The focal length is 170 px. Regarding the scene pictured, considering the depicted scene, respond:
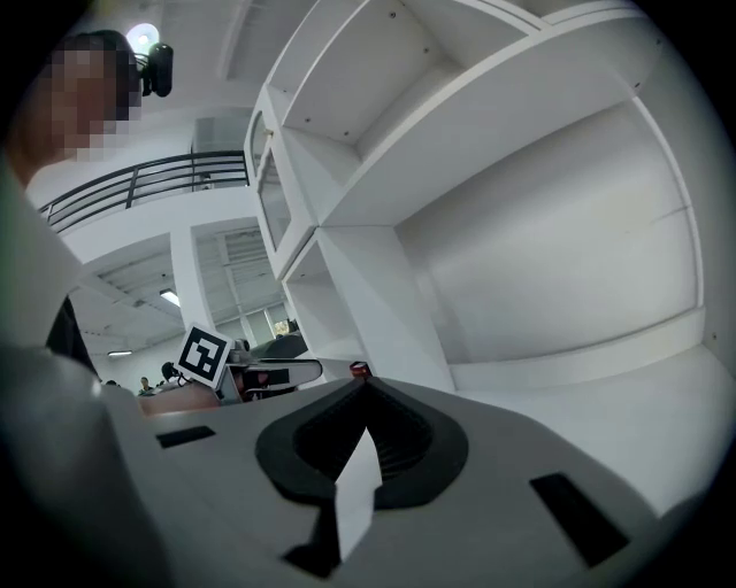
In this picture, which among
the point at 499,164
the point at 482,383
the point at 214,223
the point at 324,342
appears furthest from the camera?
the point at 214,223

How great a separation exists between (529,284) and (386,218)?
1.180ft

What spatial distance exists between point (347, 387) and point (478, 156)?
37.7 centimetres

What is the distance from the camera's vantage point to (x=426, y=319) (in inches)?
16.68

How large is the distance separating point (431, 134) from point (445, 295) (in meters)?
0.394

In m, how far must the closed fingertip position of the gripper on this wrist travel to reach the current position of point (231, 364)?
0.169

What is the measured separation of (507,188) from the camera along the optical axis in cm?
28.5

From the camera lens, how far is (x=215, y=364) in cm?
15.4

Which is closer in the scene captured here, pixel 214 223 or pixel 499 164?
pixel 499 164

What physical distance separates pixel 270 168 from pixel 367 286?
17.11 inches

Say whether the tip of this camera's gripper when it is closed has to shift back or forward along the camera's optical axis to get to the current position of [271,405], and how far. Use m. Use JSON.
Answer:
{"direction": "back", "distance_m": 0.039}

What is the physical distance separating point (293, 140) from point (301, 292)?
41.6 centimetres

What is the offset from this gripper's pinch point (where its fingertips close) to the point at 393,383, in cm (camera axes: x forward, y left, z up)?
(-0.9, -2.3, -0.2)

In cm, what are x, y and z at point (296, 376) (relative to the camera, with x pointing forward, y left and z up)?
(21.1, 9.7, -11.4)

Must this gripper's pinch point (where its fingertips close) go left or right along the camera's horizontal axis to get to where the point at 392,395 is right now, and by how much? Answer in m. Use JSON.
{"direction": "right", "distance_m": 0.020}

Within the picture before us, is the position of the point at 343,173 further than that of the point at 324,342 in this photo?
No

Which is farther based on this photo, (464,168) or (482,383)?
(482,383)

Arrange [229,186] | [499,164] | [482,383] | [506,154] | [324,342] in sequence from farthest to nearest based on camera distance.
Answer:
[229,186] → [324,342] → [482,383] → [499,164] → [506,154]

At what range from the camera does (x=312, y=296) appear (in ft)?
1.767

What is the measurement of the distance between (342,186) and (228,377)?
0.422 meters

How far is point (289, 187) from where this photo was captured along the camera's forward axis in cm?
31.4

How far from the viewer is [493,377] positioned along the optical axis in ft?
1.197

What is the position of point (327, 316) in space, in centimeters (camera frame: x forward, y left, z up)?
(55.3, 13.2, -8.0)

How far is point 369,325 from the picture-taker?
311 millimetres

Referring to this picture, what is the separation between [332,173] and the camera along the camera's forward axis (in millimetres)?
367

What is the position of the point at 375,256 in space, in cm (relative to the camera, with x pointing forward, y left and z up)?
(36.9, -1.6, 7.6)

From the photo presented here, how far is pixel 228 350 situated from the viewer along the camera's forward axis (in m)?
0.166
